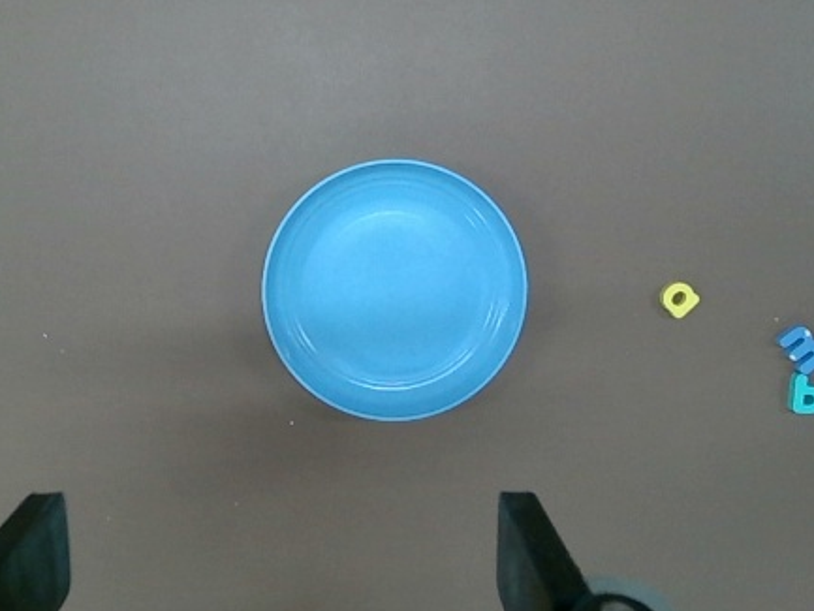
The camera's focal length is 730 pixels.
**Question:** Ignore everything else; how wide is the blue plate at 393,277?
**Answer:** 19.6 centimetres

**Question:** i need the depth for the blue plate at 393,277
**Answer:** 55.8 centimetres

